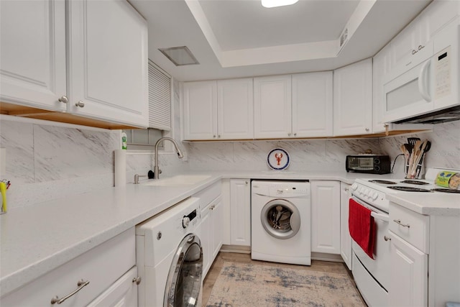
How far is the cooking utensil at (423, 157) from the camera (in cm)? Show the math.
Edge pixels: (428, 140), (417, 178)
Real span ≈ 34.3 cm
Span in pixels = sqrt((428 - 417)^2 + (178 - 140)^2) = 40 px
Focal length ≈ 210 px
Depth = focal length * real span / span in pixels = 210 * 34.3 / 40 = 180.1 cm
